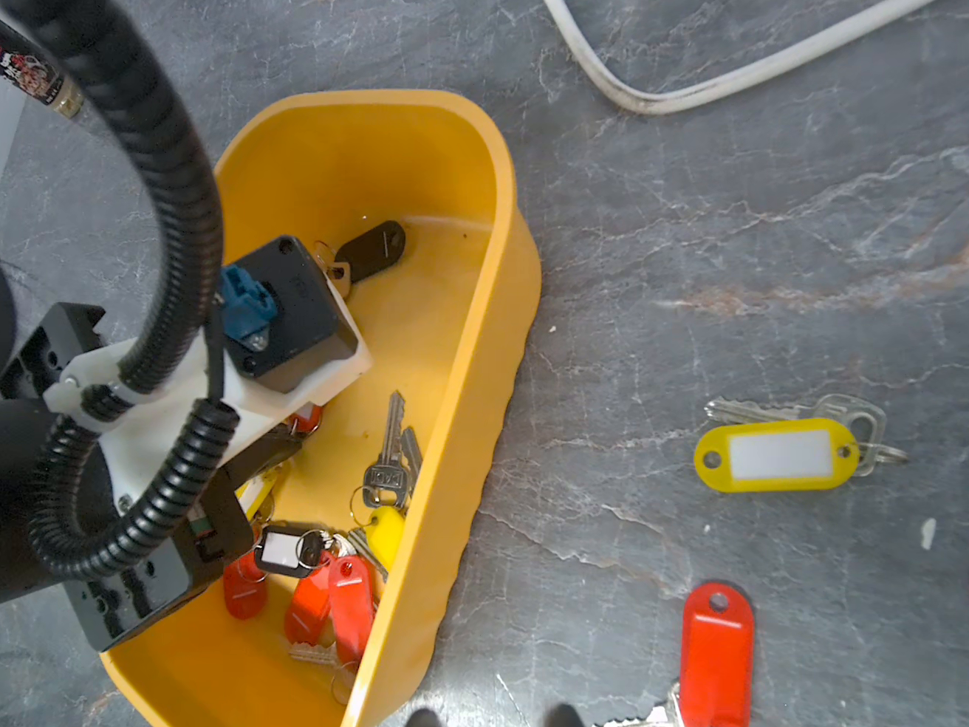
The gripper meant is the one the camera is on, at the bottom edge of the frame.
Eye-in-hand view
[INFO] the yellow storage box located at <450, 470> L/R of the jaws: left
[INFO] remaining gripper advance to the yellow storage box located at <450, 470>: 8.4 centimetres
